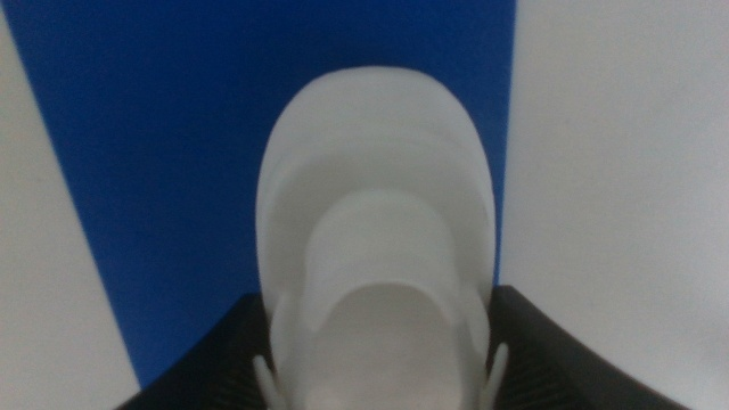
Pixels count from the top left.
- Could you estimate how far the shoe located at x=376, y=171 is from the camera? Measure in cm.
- 12.4 cm.
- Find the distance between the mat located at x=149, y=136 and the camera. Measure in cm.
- 13.0 cm.
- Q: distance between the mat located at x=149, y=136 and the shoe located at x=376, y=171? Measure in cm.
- 5.8 cm.
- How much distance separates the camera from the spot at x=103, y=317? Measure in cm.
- 15.4 cm.
